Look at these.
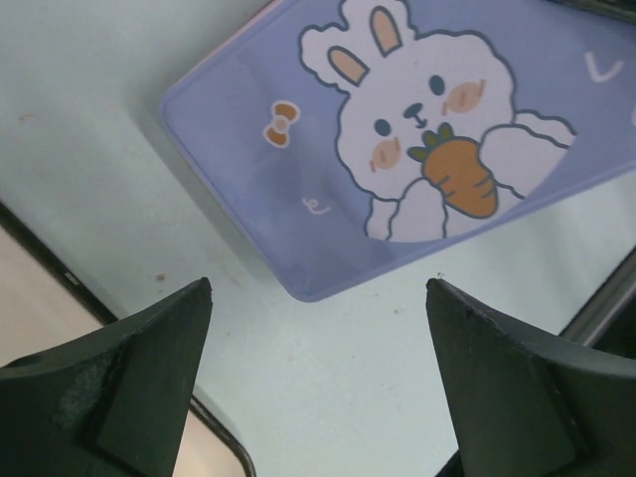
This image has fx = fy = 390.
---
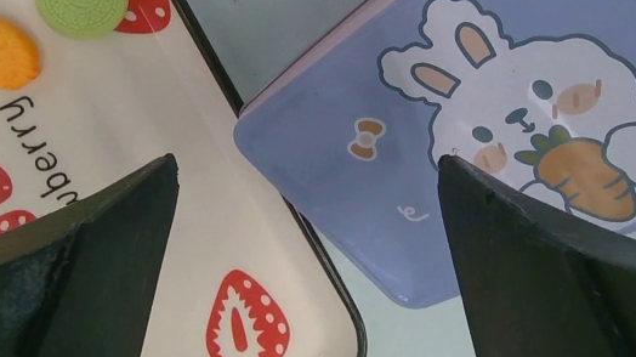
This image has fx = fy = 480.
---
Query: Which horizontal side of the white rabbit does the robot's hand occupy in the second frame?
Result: left
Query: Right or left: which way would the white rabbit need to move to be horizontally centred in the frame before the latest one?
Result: left
